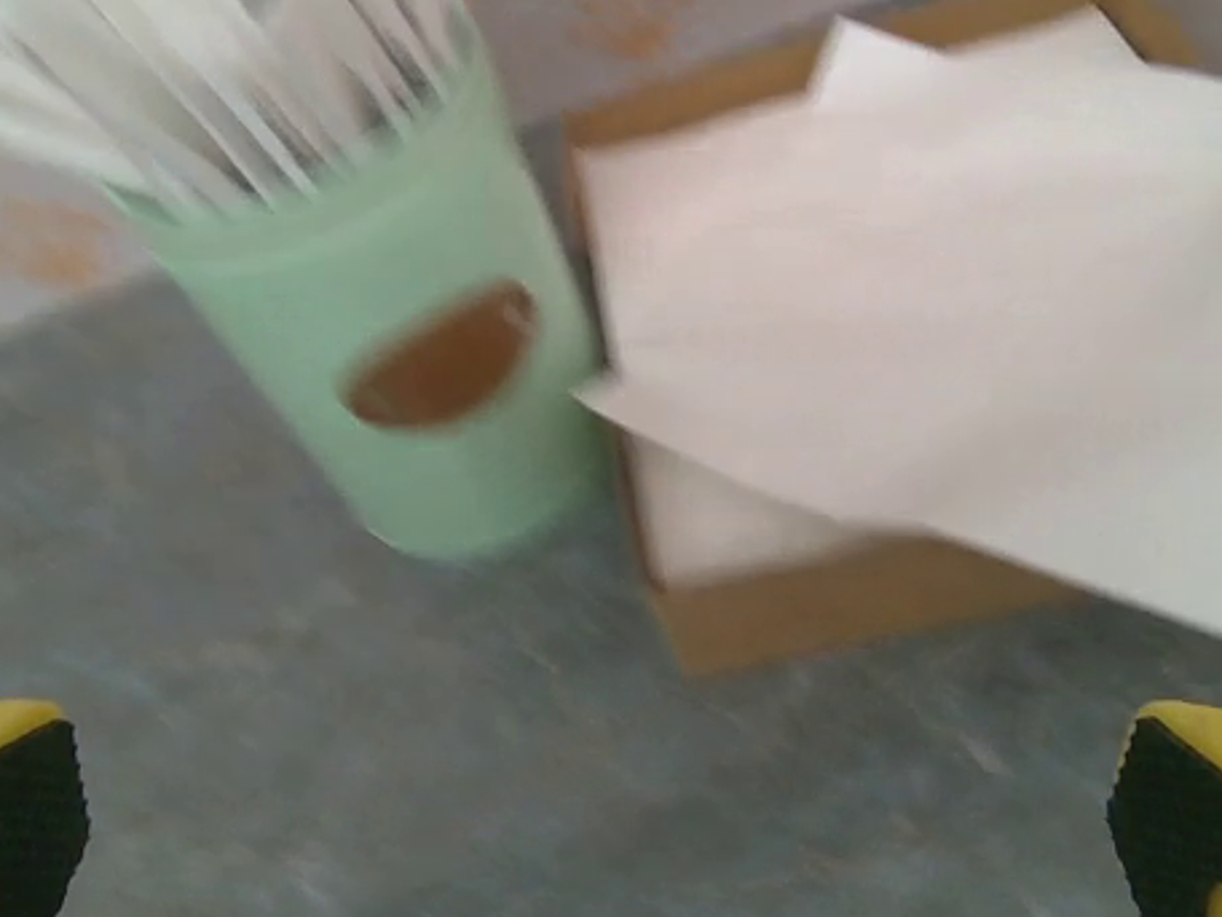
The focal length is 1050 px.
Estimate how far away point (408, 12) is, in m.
0.230
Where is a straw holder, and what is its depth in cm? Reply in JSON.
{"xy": [392, 363], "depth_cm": 28.0}
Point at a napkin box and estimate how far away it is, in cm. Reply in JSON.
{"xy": [850, 596], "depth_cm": 27.8}
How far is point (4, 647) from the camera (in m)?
0.376
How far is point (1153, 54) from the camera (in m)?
0.368
